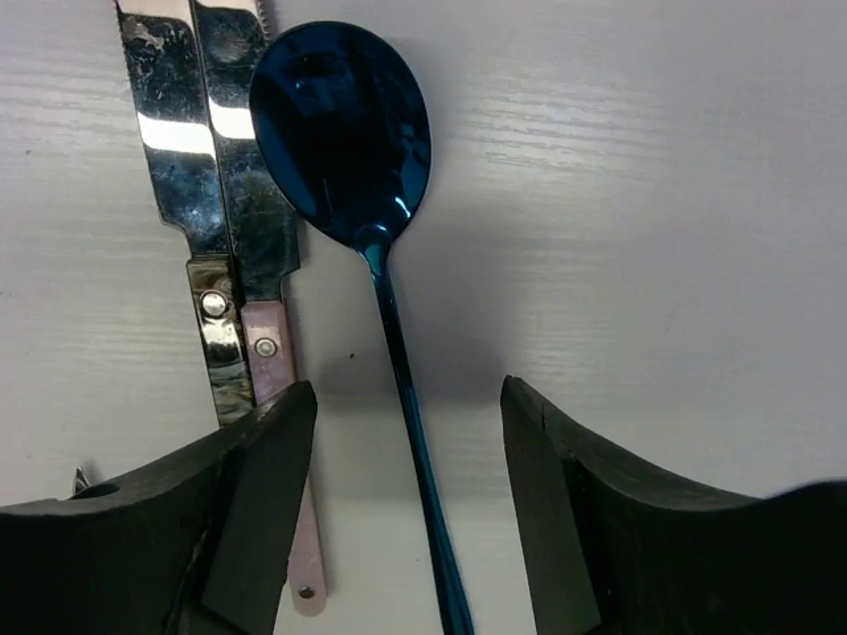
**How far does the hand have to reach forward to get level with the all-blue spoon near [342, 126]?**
around 3.4 centimetres

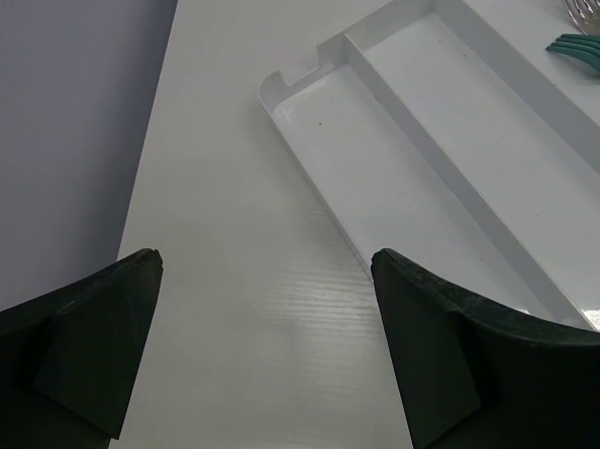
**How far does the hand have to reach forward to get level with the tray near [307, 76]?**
around 19.5 centimetres

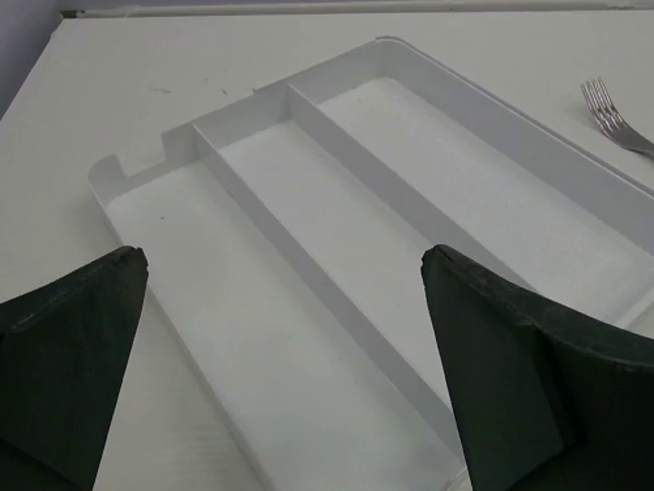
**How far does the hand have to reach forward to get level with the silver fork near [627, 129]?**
around 20.4 centimetres

